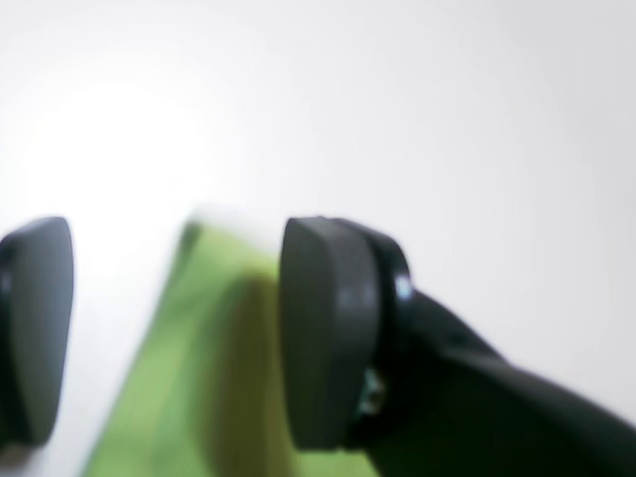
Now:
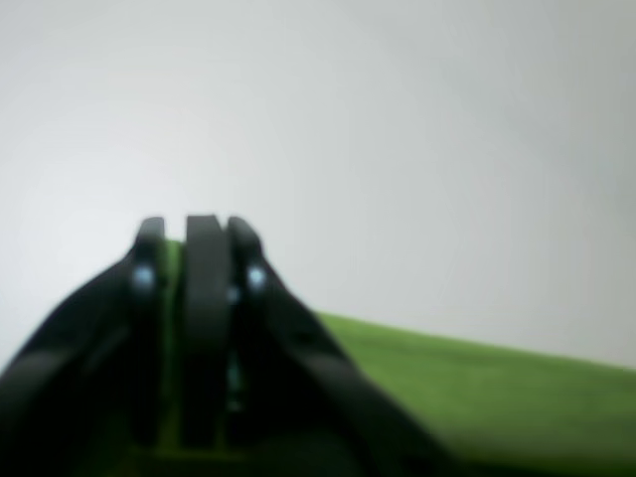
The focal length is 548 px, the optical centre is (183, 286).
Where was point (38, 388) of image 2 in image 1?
on the gripper
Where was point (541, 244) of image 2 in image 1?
out of view
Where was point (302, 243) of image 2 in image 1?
hidden
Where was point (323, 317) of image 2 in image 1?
out of view
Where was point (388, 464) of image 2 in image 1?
on the gripper
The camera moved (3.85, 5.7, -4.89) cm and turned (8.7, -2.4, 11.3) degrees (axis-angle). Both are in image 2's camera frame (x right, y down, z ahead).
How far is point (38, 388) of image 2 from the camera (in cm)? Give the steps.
Same point in image 1: it moves with the camera, so can't triangulate
Depth ≈ 7.3 cm
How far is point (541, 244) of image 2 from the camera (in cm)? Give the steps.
Same point in image 1: out of view, so can't triangulate
Depth ≈ 20.9 cm
